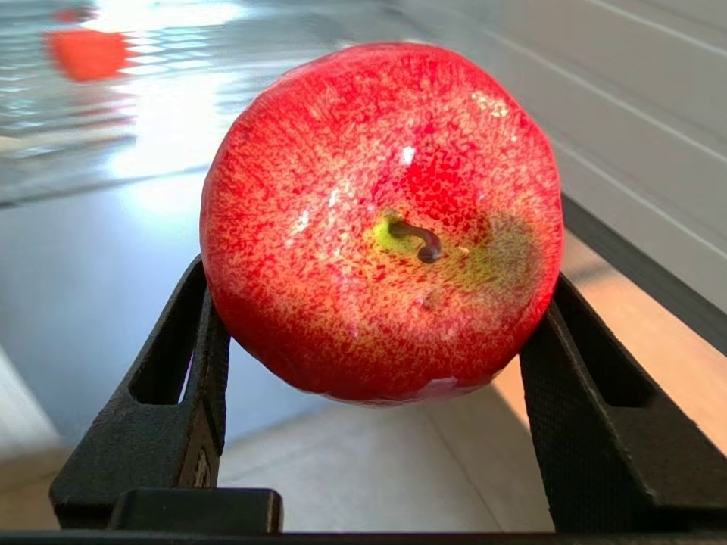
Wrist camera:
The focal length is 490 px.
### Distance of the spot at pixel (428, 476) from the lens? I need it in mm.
1077mm

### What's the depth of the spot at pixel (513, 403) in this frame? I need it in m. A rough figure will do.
1.22m

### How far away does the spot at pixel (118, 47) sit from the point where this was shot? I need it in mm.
453mm

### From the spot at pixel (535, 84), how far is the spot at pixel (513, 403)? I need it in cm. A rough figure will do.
93cm

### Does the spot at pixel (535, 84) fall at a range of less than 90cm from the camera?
yes

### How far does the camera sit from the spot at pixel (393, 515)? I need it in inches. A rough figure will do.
40in

